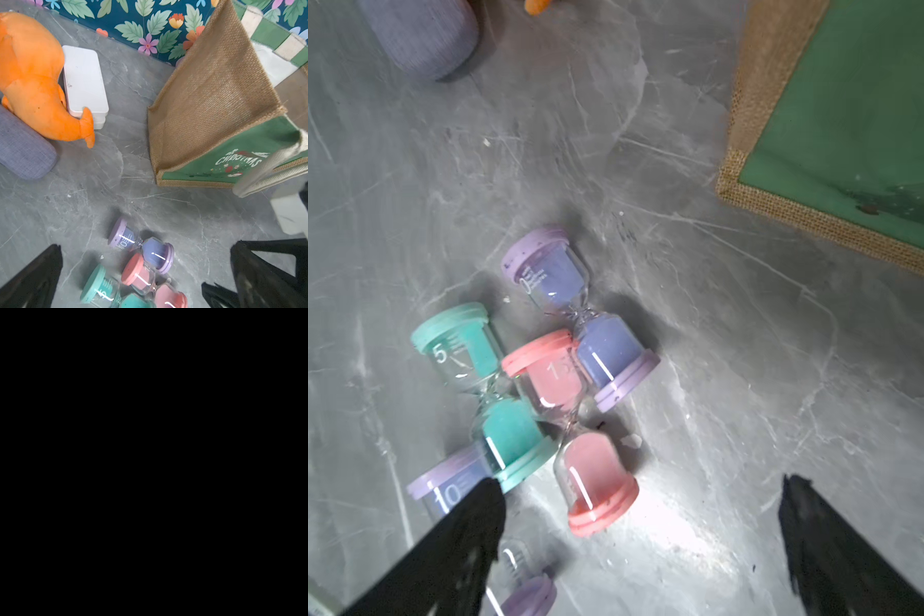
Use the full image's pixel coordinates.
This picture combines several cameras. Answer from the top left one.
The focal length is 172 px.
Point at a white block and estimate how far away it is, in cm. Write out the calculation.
Position in the image: (85, 79)
Endpoints: (65, 89), (103, 84)
Apparent size = sqrt((103 - 65)^2 + (89 - 84)^2) = 38 px
Actual size ≈ 6.7 cm
Depth = focal length * actual size / apparent size = 172 * 6.7 / 38 = 30.3 cm
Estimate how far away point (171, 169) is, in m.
0.303
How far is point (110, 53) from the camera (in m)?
0.437
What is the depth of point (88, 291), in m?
0.216
